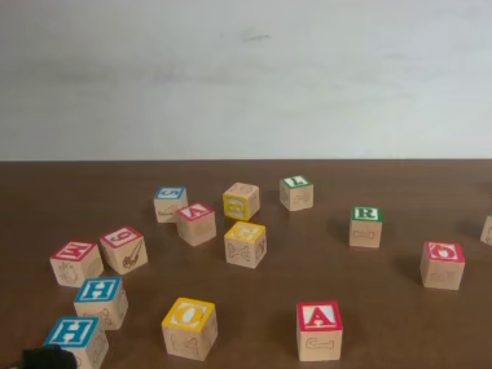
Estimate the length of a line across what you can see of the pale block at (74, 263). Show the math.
True size ~ 3.9 cm
Edges: (55, 271), (98, 255)
Size in pixels = sqrt((98 - 55)**2 + (271 - 255)**2) = 46 px
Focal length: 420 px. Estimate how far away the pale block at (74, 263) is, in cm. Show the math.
Depth = focal length * true size / size in pixels = 420 * 3.9 / 46 = 35.6 cm
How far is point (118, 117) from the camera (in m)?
0.603
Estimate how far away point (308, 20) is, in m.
0.533
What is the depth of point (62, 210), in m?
0.505
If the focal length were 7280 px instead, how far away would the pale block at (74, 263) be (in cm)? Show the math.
Depth = focal length * true size / size in pixels = 7280 * 3.9 / 46 = 617.2 cm
